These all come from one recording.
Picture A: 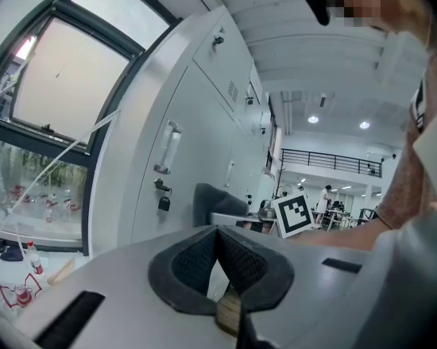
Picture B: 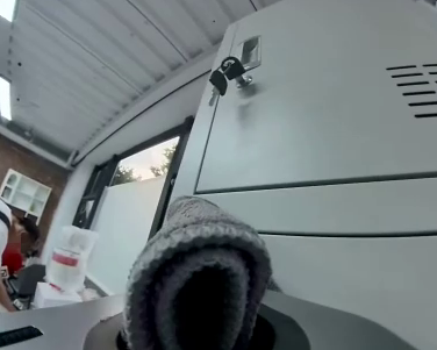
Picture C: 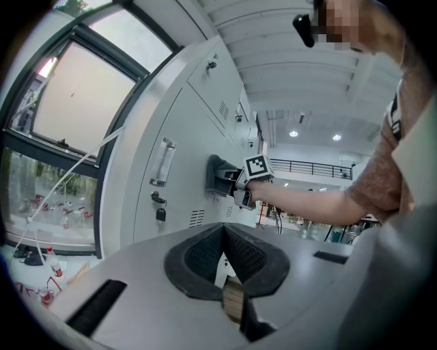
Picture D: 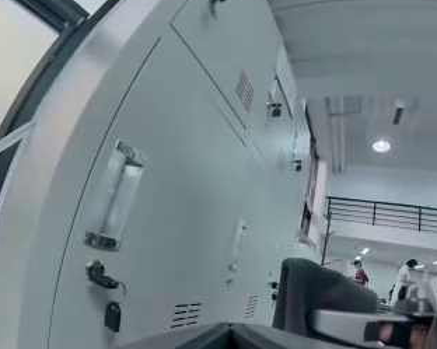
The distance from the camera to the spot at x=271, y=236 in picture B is 10 cm.
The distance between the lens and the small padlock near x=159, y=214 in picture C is 19 cm.
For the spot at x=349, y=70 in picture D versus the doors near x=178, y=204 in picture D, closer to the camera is the doors near x=178, y=204 in picture D.
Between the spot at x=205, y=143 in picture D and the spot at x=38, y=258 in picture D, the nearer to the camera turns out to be the spot at x=38, y=258 in picture D.
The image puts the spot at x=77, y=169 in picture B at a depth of 311 cm.
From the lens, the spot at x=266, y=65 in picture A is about 134 cm away.
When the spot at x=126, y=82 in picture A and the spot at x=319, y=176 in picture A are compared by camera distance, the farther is the spot at x=319, y=176 in picture A.
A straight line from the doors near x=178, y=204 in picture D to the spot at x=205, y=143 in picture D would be 11 cm long.
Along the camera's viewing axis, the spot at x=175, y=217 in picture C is 26 cm out.
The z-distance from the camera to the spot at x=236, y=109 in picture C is 50 cm.
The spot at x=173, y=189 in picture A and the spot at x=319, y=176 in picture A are 728 cm apart.
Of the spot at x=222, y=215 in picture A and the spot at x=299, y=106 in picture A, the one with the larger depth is the spot at x=299, y=106 in picture A.
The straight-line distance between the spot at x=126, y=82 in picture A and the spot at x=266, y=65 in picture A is 186 cm.
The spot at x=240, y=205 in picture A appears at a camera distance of 25 cm.
